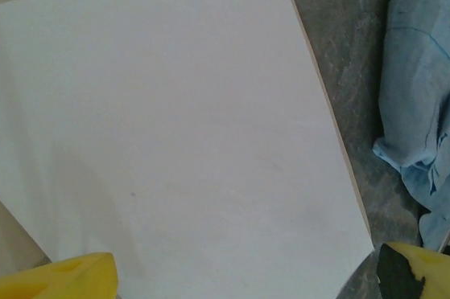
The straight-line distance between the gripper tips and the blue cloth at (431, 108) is 26.8 centimetres.
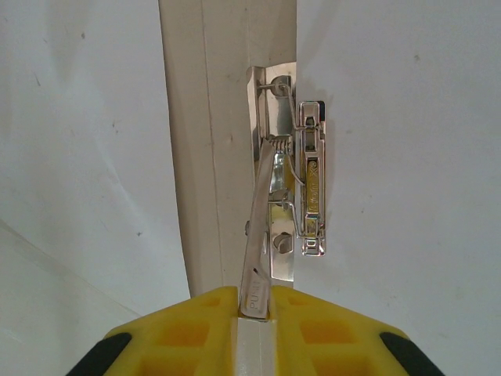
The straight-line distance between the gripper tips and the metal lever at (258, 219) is 2.7 centimetres.
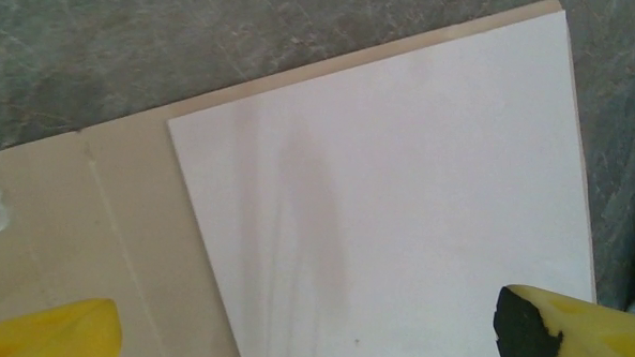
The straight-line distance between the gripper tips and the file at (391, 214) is 8.1 centimetres.
